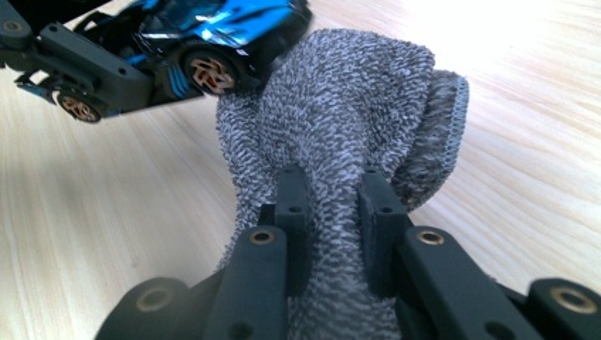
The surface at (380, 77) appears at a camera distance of 10.8 centimeters.
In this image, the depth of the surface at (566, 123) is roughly 18.5 centimeters.
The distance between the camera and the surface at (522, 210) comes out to 16.1 centimeters.
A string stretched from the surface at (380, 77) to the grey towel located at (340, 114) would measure 2.3 centimeters.
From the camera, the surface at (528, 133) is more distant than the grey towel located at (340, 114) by 8.8 centimeters.
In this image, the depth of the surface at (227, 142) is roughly 11.2 centimeters.
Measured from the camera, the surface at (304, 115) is 10.2 centimeters away.
